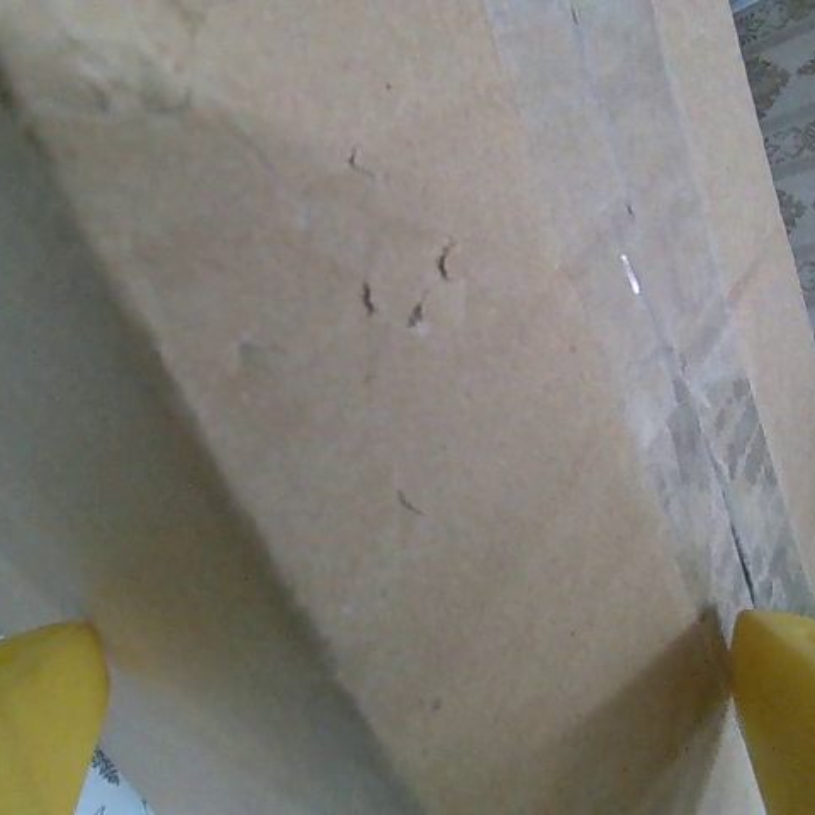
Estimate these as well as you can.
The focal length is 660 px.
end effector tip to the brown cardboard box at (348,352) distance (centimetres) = 6
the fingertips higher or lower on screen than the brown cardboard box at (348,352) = lower
